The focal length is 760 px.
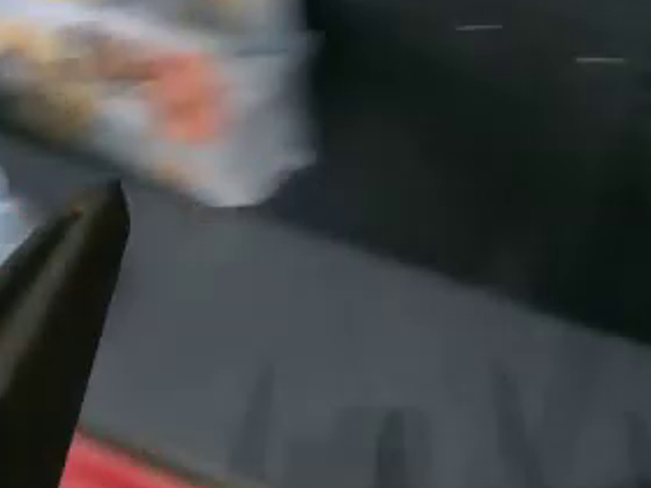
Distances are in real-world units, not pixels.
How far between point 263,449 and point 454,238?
6.04 inches

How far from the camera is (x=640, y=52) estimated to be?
16.45 inches

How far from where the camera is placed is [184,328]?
37.6 centimetres

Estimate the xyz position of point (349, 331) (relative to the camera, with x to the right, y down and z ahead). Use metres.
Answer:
(0.012, 0.043, 0.376)

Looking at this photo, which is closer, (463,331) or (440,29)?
(463,331)

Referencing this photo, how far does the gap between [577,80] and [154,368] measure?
0.948 ft

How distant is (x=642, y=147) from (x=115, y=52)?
0.991 ft

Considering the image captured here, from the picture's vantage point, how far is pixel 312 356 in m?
0.37

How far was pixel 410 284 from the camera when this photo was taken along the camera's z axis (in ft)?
1.29

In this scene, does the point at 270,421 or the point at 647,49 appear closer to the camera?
the point at 270,421

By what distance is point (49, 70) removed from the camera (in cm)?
39.8

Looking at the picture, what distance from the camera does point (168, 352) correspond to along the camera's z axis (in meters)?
0.37

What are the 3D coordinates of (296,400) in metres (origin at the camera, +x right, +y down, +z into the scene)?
(-0.013, 0.072, 0.353)

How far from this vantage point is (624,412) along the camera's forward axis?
1.148ft

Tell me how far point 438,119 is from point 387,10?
0.244 feet

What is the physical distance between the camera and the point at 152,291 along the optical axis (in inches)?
15.34

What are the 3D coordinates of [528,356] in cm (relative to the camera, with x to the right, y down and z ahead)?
(9.8, 5.5, 36.9)

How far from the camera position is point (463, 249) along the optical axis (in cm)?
41.0

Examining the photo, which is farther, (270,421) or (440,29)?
(440,29)

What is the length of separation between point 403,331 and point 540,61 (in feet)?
0.62

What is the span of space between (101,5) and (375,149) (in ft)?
0.55
